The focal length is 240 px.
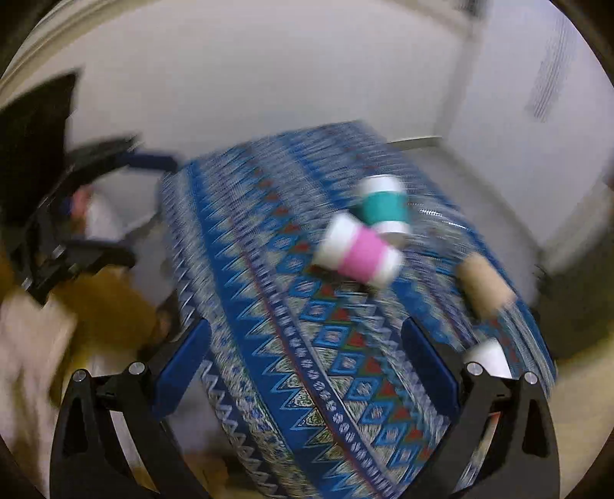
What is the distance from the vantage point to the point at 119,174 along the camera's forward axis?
23.61 inches

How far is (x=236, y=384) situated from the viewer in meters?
0.238

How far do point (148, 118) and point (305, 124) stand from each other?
59.2cm

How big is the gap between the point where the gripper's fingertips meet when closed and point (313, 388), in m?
0.163

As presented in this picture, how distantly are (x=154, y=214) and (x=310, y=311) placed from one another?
2.781 ft

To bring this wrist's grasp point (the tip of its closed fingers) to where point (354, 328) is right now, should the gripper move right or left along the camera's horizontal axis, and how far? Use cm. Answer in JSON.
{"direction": "right", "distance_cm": 6.2}

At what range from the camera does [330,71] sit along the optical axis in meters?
0.675

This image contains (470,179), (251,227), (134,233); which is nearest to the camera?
(251,227)

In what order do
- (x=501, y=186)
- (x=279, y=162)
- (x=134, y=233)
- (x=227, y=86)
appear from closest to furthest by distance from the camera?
(x=279, y=162) → (x=227, y=86) → (x=134, y=233) → (x=501, y=186)

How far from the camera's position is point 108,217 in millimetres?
612

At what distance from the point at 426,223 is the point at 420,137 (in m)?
1.253

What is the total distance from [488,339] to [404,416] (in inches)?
7.50

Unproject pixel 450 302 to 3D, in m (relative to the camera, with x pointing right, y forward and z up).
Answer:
(0.226, 0.309, -0.073)

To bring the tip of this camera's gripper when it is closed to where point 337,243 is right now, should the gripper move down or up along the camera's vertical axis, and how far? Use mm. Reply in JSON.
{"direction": "up", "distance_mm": 50}

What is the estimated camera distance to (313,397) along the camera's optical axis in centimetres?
23.6

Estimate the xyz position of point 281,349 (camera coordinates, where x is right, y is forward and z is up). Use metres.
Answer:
(-0.028, 0.266, -0.112)

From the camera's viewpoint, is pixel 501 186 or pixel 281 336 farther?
pixel 501 186

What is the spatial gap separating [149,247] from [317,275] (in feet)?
2.696

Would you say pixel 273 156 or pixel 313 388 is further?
pixel 273 156

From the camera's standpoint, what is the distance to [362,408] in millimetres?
229

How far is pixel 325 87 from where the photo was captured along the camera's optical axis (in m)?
0.731

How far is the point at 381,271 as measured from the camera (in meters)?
0.279

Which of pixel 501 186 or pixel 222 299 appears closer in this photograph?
pixel 222 299

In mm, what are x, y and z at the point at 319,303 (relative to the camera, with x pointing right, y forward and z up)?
(20, 302, -63)

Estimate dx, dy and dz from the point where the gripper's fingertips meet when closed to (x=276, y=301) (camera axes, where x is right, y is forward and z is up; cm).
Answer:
(-3.7, 17.1, -2.3)

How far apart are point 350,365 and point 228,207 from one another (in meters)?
0.310

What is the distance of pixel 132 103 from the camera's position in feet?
1.460
